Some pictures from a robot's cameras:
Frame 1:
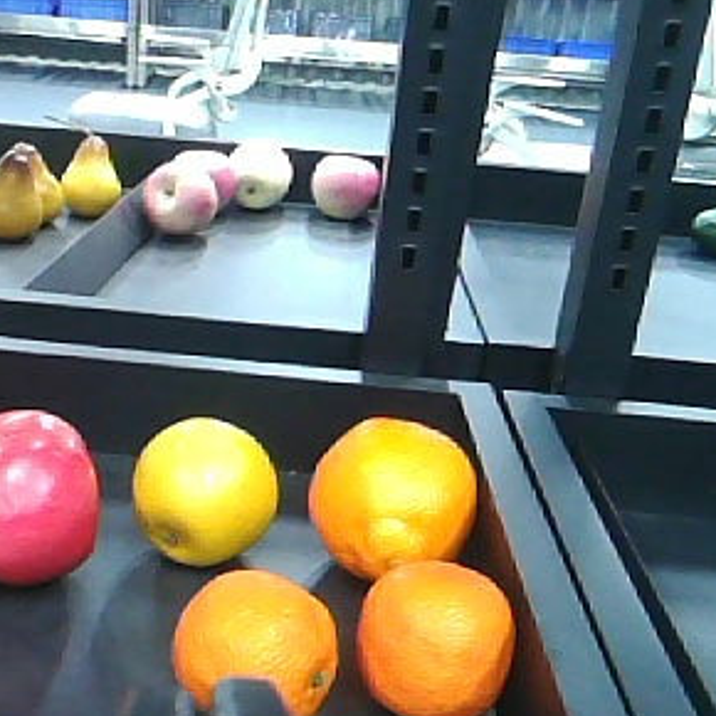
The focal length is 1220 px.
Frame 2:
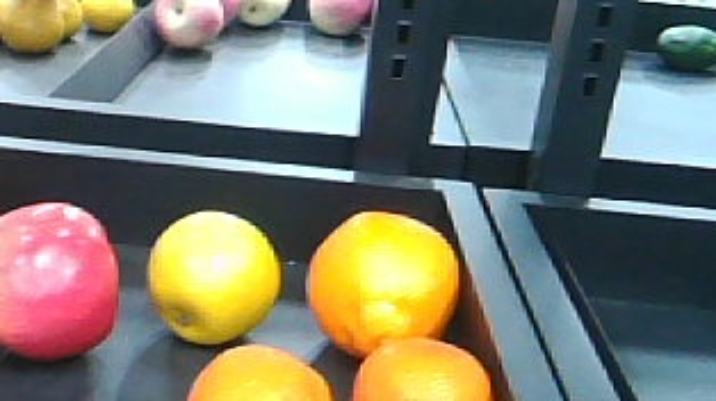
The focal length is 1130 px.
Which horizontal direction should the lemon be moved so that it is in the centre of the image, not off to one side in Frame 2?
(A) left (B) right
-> (B) right
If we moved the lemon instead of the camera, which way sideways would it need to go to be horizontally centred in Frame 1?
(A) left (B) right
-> (B) right
